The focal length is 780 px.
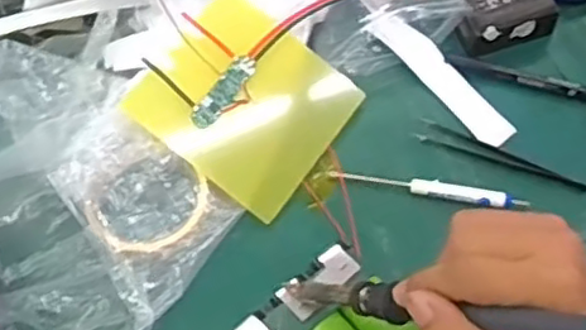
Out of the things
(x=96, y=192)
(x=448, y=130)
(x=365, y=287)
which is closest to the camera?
(x=365, y=287)

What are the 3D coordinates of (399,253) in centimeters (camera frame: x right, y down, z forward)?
(7.6, 6.3, 55.8)

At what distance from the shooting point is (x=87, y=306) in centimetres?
49.8

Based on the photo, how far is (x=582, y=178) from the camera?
581 millimetres

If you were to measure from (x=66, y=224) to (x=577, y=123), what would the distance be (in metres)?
0.39

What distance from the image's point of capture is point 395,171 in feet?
1.92

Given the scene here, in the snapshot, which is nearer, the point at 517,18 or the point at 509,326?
the point at 509,326

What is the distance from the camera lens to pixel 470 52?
2.040 feet

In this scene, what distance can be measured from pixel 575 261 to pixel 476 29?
0.955 ft

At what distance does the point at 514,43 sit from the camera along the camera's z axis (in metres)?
0.63

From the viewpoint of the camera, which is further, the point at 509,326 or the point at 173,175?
the point at 173,175

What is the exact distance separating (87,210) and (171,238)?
60 millimetres

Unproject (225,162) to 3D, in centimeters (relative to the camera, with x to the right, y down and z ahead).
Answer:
(-5.0, -0.2, 57.0)

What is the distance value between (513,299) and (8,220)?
315mm

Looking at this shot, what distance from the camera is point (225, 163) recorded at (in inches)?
22.43

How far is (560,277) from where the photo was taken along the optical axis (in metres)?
0.35

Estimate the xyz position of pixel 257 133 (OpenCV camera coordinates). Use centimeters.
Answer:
(-2.7, -2.4, 57.7)

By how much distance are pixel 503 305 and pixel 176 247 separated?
0.820 feet

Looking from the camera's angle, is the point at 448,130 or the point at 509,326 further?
the point at 448,130

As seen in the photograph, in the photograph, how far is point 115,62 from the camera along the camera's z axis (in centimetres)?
61.5

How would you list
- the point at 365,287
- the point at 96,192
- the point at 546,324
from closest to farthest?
the point at 546,324 < the point at 365,287 < the point at 96,192

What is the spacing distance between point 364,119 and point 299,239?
110 millimetres

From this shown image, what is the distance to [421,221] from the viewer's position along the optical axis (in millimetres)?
566
